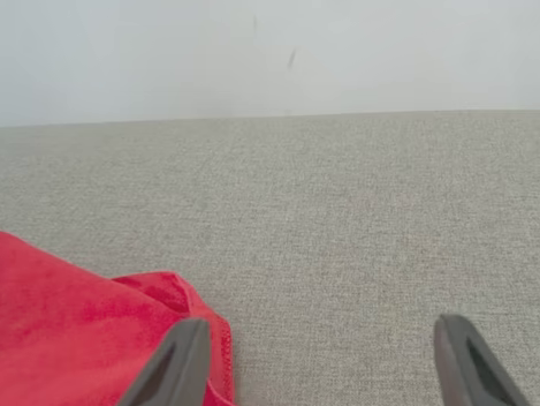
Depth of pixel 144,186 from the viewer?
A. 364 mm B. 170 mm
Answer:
A. 364 mm
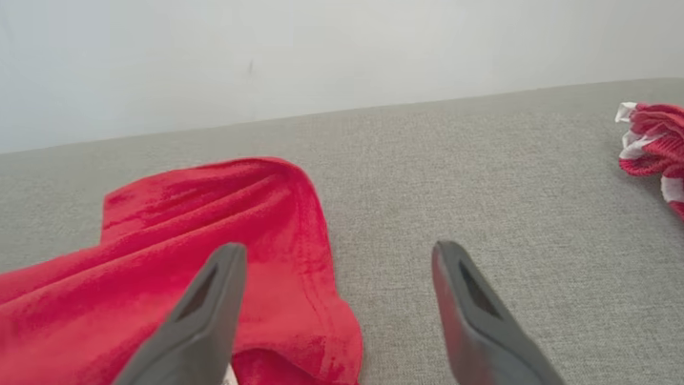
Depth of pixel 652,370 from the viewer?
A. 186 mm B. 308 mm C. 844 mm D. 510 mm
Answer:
A. 186 mm
